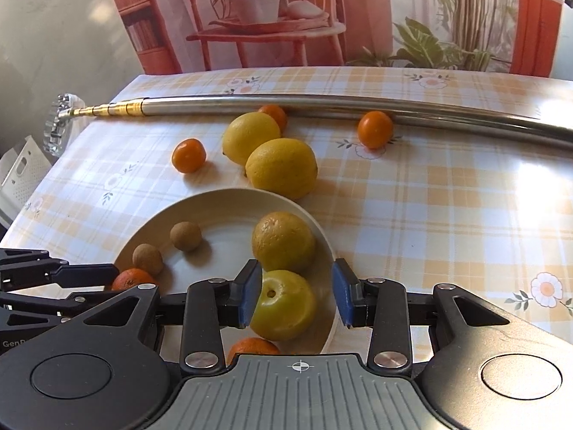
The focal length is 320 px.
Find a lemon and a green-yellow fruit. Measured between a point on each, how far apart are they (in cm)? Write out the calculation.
Lemon: pixel (281, 166), depth ≈ 26.8 cm
Green-yellow fruit: pixel (284, 242), depth ≈ 21.8 cm
Difference in the image plane ≈ 5.5 cm
Depth difference = 26.8 - 21.8 = 5.0 cm
Total distance = sqrt(difference in the image plane^2 + depth difference^2) = sqrt(5.5^2 + 5.0^2) = 7.4 cm
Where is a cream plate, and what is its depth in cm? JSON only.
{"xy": [226, 215], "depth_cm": 28.4}
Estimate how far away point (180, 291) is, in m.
0.247
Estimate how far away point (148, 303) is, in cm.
7.9
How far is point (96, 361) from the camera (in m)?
0.049
